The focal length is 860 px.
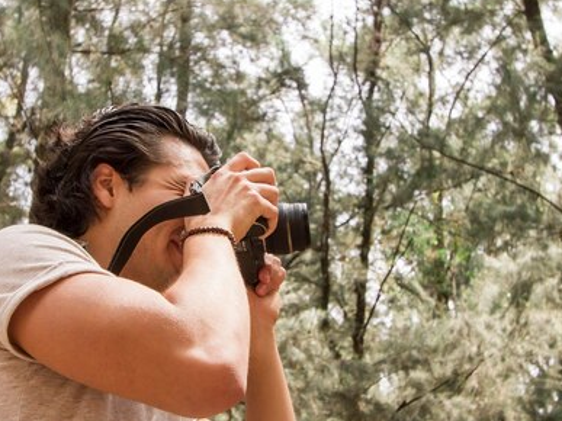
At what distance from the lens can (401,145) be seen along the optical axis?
7.89m

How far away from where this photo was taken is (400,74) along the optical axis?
8.39 metres

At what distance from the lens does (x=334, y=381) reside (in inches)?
277

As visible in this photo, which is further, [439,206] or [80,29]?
[439,206]

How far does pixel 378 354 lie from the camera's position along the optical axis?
754 cm

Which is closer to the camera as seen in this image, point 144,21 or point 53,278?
point 53,278

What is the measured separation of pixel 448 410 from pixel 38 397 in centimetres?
679

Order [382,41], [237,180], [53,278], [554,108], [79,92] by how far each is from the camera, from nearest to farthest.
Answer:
[53,278]
[237,180]
[79,92]
[554,108]
[382,41]

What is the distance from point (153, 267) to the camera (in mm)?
1228

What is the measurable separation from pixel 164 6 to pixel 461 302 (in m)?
4.45

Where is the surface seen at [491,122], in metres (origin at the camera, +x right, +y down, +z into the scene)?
(1.77, -0.74, 7.25)

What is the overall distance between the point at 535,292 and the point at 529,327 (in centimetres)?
57

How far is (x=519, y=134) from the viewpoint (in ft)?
23.1

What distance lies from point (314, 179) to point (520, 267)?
2213 mm

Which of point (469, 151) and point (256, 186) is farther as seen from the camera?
point (469, 151)

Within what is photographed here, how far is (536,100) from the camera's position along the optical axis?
22.8ft

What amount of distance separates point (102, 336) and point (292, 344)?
22.8 ft

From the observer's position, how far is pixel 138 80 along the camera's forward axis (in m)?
6.26

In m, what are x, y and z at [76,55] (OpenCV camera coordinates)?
(-1.38, -1.04, 5.76)

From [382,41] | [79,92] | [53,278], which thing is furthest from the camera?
[382,41]

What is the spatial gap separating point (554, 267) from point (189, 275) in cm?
761

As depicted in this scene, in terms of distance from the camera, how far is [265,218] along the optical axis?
131 cm

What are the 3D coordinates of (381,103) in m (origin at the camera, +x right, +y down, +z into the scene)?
(0.96, -1.02, 8.23)
